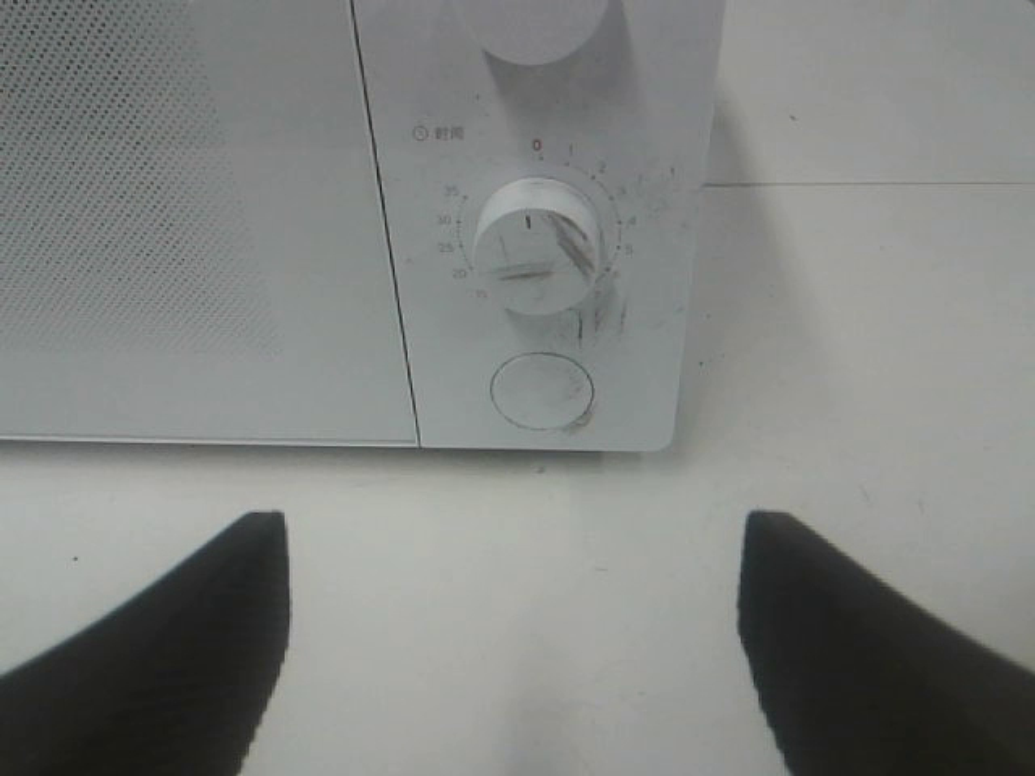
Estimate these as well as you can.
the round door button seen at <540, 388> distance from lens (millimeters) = 282
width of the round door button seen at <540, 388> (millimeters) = 35
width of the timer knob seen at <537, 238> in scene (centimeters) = 3.6
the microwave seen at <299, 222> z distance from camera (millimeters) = 249
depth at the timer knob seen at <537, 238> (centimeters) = 22.5
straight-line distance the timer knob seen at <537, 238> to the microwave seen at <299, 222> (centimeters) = 7.7
